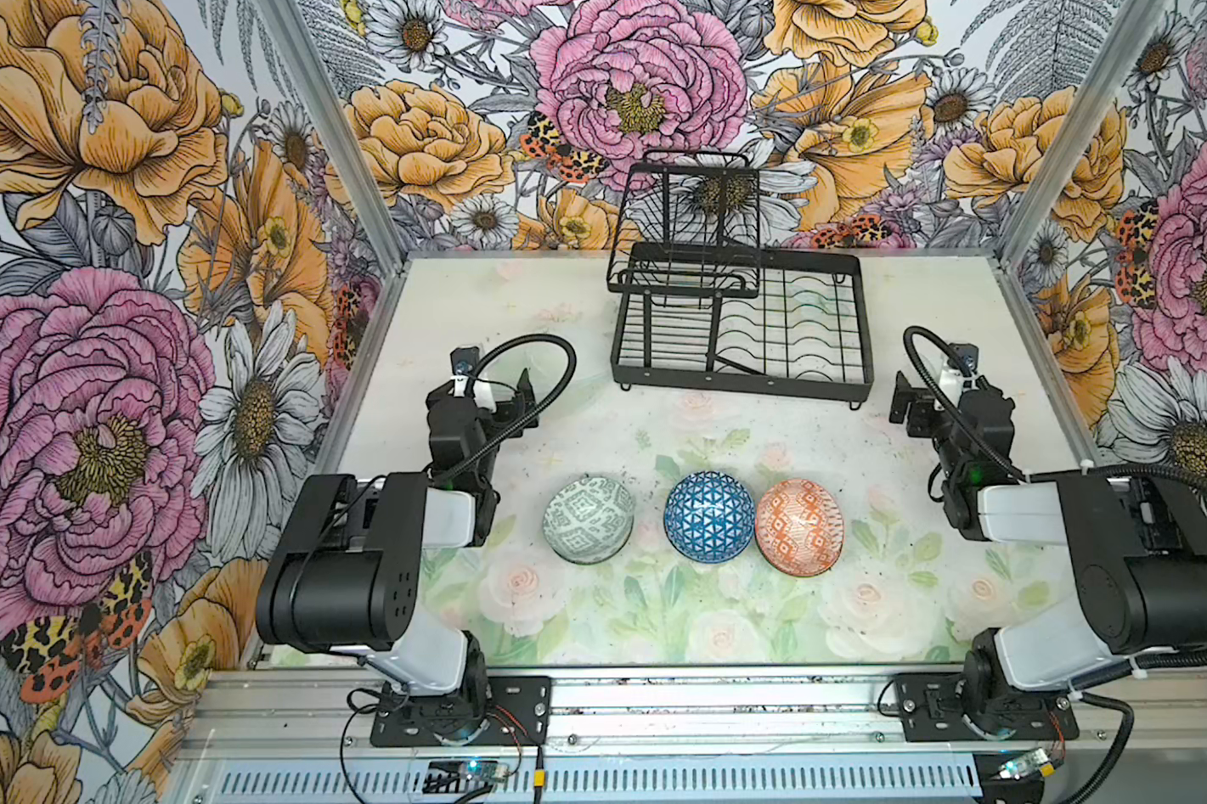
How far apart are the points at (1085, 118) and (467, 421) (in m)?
1.025
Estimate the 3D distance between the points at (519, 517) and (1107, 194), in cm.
101.7
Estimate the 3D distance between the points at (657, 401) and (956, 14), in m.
0.727
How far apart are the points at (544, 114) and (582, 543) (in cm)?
66.6
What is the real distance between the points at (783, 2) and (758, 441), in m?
0.644
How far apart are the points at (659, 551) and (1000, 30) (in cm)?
89.9
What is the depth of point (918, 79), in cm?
100.9
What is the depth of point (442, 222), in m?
1.228
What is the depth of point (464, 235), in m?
1.254
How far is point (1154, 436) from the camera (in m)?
0.911
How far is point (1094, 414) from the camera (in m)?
1.039
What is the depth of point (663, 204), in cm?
110.0
